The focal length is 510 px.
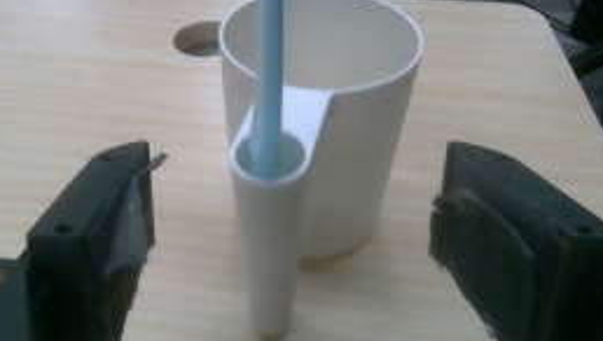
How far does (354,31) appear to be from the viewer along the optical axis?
0.719 ft

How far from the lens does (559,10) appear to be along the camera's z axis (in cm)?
170.6

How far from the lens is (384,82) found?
16.8cm

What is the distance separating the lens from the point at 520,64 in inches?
14.11

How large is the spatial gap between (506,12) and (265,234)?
1.107 feet

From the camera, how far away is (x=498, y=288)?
3.36 inches

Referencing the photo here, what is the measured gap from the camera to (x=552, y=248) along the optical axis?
0.243 ft

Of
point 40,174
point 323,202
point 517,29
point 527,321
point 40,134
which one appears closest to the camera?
point 527,321

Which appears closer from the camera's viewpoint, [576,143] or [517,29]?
[576,143]

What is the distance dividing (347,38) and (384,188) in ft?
0.222

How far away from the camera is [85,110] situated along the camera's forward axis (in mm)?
304

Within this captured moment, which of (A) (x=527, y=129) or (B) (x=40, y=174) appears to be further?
(A) (x=527, y=129)

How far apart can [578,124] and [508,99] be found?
41 millimetres

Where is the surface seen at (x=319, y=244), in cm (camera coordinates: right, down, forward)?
(0.7, 3.2, 22.6)

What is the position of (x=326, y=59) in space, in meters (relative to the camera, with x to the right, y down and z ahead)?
(0.011, -0.051, 0.231)

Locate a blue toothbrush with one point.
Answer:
(262, 38)

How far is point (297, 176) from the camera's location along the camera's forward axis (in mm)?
138

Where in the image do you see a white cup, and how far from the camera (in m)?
(333, 113), 0.168 m

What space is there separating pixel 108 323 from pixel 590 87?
153.5 centimetres
